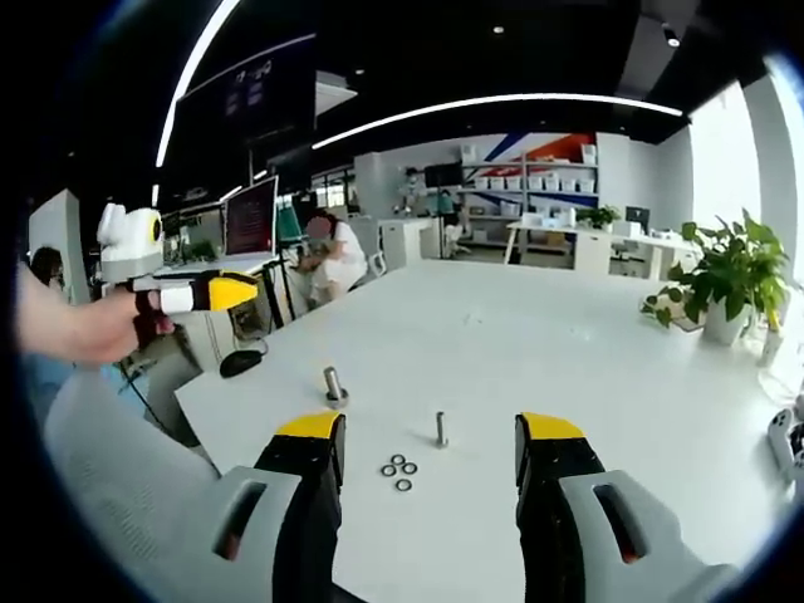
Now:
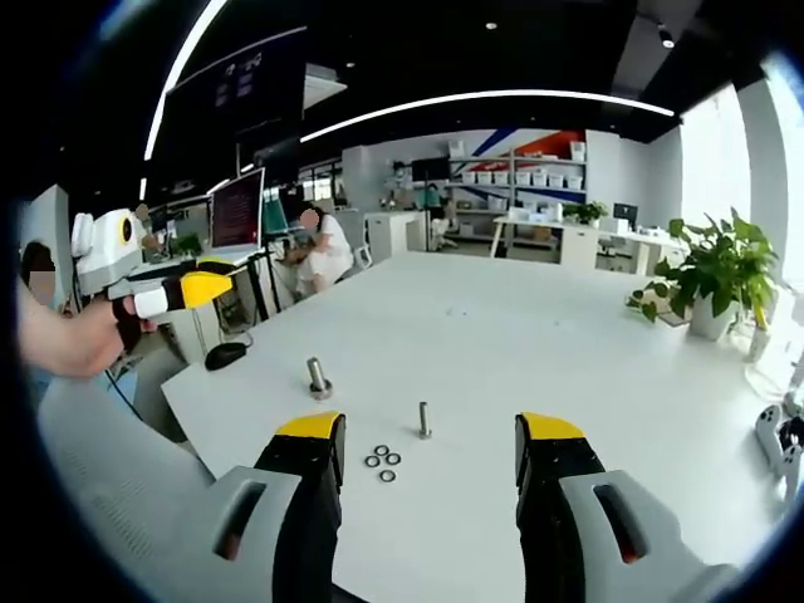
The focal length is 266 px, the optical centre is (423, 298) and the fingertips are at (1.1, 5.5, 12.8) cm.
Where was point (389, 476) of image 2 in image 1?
[405, 486]
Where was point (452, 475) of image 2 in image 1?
[468, 484]
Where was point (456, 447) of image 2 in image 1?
[471, 456]
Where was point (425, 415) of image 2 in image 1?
[442, 424]
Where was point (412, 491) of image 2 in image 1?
[427, 500]
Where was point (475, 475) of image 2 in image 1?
[490, 484]
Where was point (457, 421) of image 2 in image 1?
[473, 430]
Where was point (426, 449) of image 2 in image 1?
[442, 458]
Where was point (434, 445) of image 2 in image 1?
[450, 454]
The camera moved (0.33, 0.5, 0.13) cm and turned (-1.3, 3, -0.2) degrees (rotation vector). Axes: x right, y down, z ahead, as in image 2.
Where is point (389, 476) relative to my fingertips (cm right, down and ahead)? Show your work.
Same point in image 1: (405, 486)
Lens distortion: too large to triangulate
Depth ≈ 25.8 cm
Right of the camera ≈ -4.0 cm
Down from the camera ≈ 21.0 cm
Offset = (right, down, depth) - fingertips = (-4.0, 21.0, 25.8) - (1.1, 5.5, 12.8) = (-5.1, 15.5, 13.0) cm
Would closing now pinch that exact spot? no
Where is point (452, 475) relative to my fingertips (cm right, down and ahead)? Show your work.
Same point in image 1: (468, 484)
Lens distortion: too large to triangulate
Depth ≈ 25.8 cm
Right of the camera ≈ 3.4 cm
Down from the camera ≈ 20.7 cm
Offset = (right, down, depth) - fingertips = (3.4, 20.7, 25.8) - (1.1, 5.5, 12.8) = (2.3, 15.2, 13.0) cm
Would closing now pinch that exact spot? no
